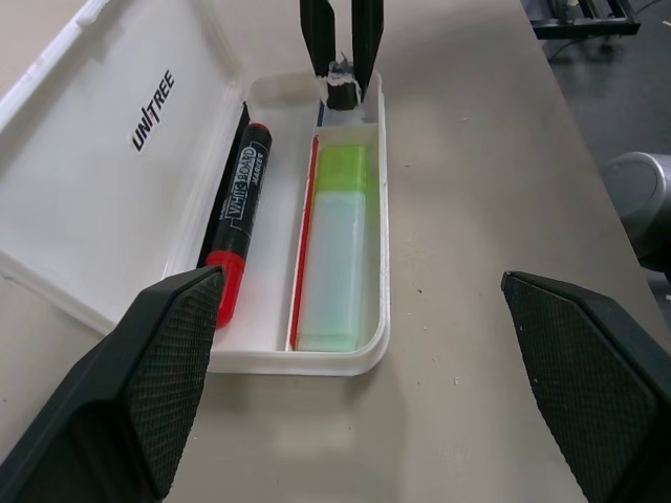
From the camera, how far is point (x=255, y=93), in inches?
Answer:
10.3 inches.
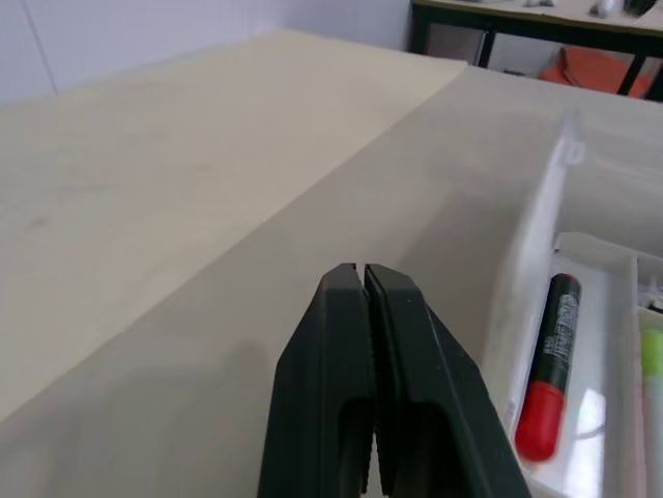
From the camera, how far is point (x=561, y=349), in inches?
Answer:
7.4 inches.
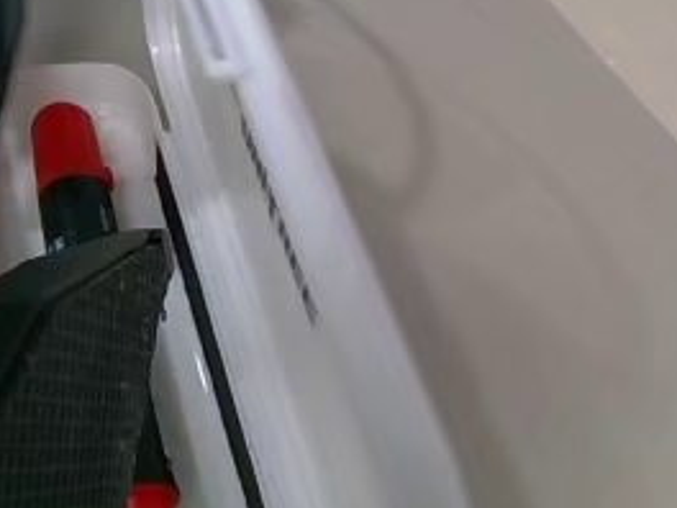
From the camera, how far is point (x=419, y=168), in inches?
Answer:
12.3 inches.
